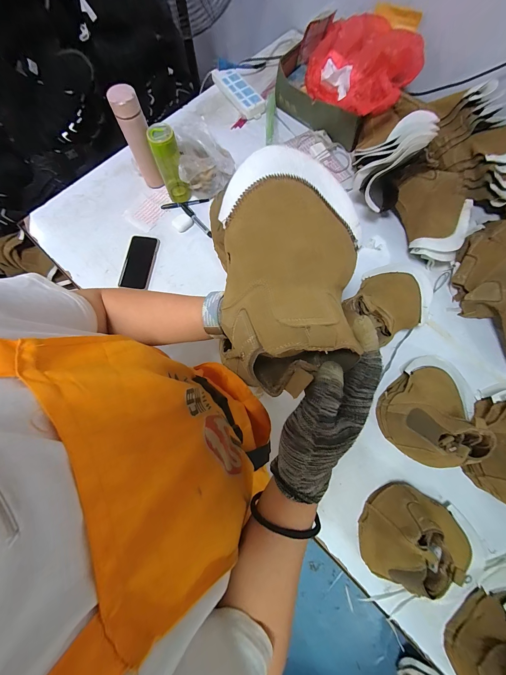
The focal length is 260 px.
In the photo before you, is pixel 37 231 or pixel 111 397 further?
pixel 37 231

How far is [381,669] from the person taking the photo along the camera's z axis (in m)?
1.130

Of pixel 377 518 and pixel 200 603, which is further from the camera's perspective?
pixel 377 518

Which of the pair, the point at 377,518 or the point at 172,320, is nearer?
the point at 172,320

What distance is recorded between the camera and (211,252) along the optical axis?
2.418ft

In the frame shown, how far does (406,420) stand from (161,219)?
815 mm

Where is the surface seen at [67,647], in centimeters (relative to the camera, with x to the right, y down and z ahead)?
(-8.9, 14.9, 12.4)

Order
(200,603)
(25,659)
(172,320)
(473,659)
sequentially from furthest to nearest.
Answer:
(473,659), (172,320), (200,603), (25,659)

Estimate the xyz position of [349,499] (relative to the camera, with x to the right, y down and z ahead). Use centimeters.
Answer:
(21.1, 35.4, 56.6)

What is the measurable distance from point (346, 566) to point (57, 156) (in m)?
1.914

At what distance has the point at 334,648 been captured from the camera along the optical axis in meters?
1.159

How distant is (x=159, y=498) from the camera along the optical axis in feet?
0.648

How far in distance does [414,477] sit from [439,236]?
1.960 ft

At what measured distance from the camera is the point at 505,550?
553 millimetres

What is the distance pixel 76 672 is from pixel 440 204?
91.7cm

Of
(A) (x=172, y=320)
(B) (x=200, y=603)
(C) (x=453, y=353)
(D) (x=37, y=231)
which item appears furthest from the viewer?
(D) (x=37, y=231)

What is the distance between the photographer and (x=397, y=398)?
0.573 m

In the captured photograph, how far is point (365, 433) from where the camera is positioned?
0.618 metres

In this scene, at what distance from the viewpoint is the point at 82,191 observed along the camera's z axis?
0.806 meters

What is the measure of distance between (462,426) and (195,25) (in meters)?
1.658

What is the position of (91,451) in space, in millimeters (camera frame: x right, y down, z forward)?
(-115, 81, 184)

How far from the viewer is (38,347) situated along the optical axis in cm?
20.0

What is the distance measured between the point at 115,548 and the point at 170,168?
87.2 centimetres
